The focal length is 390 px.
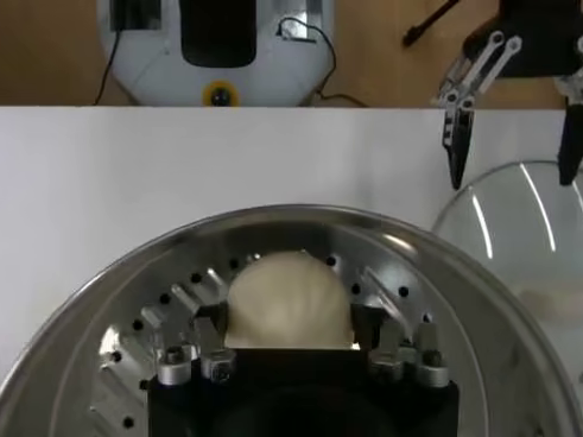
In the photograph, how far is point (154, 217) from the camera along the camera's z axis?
37.5 cm

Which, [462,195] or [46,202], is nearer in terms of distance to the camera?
[46,202]

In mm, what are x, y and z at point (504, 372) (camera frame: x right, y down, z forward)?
(129, 94, 241)

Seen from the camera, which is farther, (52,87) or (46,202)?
(52,87)

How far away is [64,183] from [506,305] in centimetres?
37.3

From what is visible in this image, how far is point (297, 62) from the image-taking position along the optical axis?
3.039 ft

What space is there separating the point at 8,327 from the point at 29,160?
0.159 m

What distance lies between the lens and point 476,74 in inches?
13.37

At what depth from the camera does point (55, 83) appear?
105.1 centimetres

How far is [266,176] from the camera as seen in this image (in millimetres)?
394

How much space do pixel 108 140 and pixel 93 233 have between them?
9.1 centimetres

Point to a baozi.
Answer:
(285, 301)

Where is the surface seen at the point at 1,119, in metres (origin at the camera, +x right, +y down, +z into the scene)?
(-0.276, -0.094, 0.354)

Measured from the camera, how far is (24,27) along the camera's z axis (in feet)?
3.412

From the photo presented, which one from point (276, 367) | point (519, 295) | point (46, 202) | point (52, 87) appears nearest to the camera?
point (276, 367)

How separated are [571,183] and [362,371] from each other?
1.259 ft

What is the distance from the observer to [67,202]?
362 millimetres

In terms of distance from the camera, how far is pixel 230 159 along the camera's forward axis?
389mm
